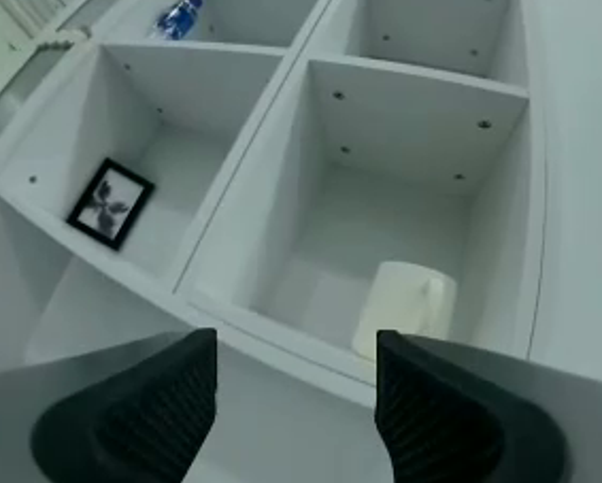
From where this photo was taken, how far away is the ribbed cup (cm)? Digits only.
not in frame

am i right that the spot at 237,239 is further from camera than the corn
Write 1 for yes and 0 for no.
corn not visible

